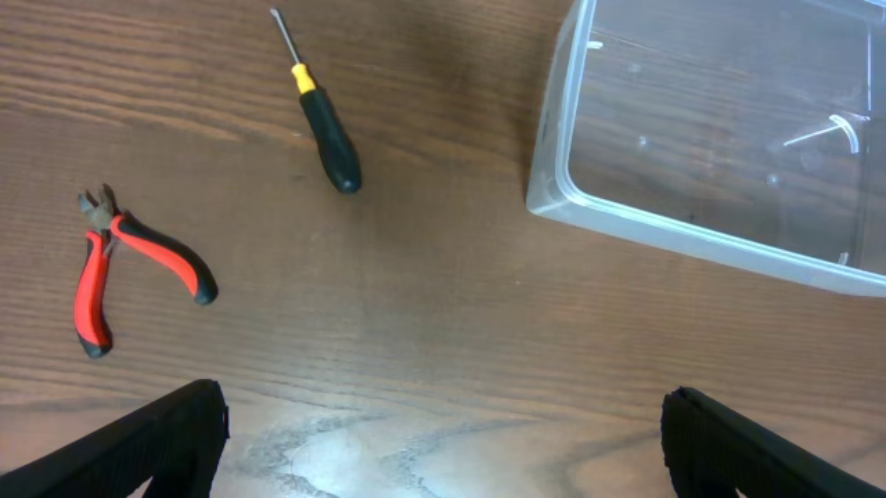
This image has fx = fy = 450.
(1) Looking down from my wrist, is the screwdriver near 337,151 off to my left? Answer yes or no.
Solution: Yes
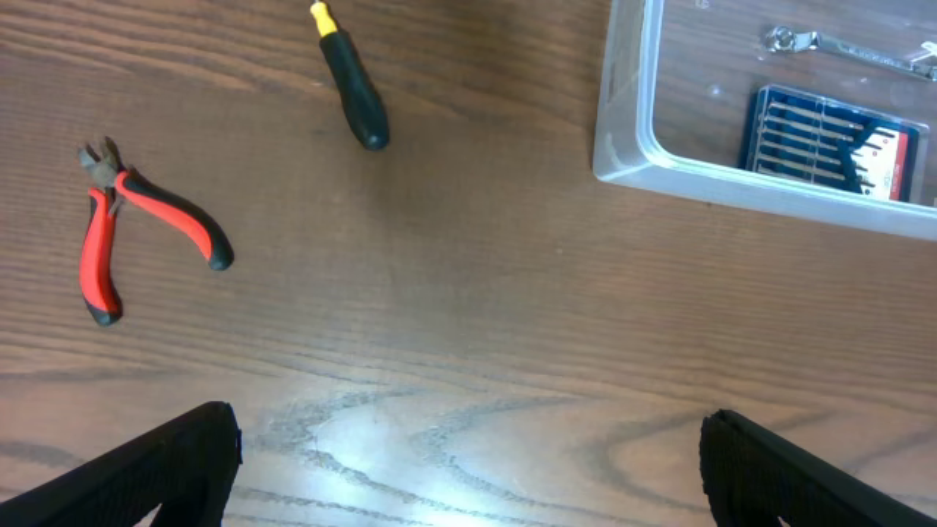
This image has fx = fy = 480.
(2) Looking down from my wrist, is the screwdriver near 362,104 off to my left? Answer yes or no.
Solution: Yes
